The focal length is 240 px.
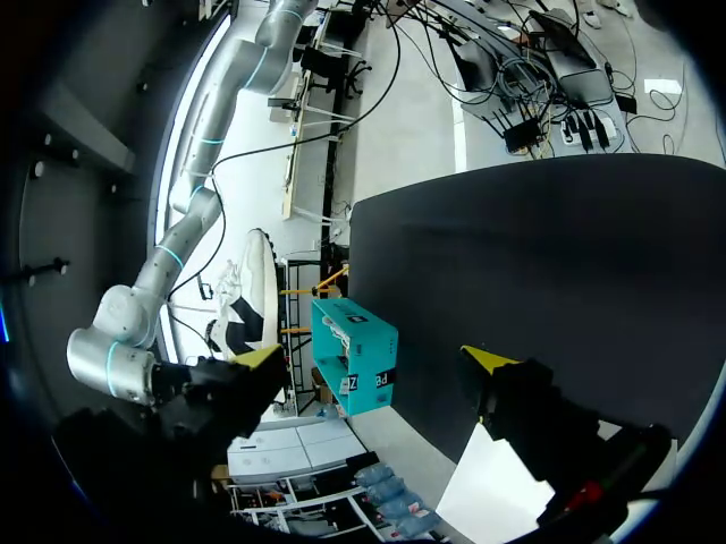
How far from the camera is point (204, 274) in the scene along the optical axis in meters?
2.71

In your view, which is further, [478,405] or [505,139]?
[505,139]

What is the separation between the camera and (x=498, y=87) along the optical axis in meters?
0.75

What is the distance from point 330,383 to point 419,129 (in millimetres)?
1883

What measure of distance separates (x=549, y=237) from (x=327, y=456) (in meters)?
3.36

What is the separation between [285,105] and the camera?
265.3 cm

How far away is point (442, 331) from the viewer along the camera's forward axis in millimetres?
522

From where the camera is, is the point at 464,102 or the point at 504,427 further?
the point at 464,102

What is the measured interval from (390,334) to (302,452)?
2967mm

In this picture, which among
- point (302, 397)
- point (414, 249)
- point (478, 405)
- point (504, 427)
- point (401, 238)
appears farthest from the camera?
point (302, 397)

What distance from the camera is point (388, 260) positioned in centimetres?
73.2

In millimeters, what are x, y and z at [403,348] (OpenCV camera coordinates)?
(92, 247, 660)

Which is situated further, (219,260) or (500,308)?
(219,260)

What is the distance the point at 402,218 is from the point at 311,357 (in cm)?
350.5

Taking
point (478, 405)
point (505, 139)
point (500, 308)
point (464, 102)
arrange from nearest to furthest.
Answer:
point (478, 405), point (500, 308), point (464, 102), point (505, 139)

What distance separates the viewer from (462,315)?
47.3cm

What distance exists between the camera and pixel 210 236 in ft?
8.86

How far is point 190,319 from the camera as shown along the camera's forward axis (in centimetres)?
263.9

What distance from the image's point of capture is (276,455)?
214.8 centimetres

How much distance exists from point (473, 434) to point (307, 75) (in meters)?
3.95

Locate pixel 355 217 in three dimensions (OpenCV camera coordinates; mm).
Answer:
(-63, -187, 940)

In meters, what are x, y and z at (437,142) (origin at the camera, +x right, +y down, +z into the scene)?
(0.483, -0.895, 1.548)

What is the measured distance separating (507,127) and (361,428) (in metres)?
3.53
